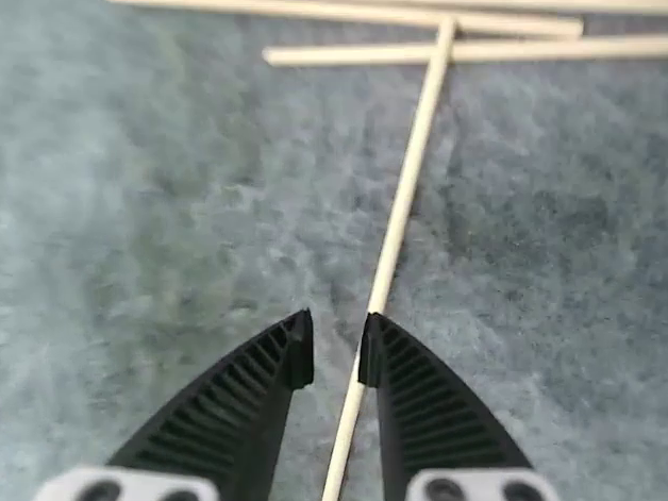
When the surface at x=454, y=251 and the surface at x=120, y=264 are compared by distance to the camera, the closer is the surface at x=454, y=251.
Between the surface at x=423, y=402 and the surface at x=632, y=118, the one lying at greater depth is the surface at x=632, y=118.
In the depth comparison of the surface at x=182, y=457 and the surface at x=180, y=362, the closer one is the surface at x=182, y=457.
Straight-line distance, the surface at x=180, y=362 to the surface at x=182, y=457: 4.9 inches.
Looking through the camera, the surface at x=502, y=105 is about 6.4 inches away.
The real-world distance between the surface at x=632, y=118 and the surface at x=423, y=402 is approximately 4.7 inches.
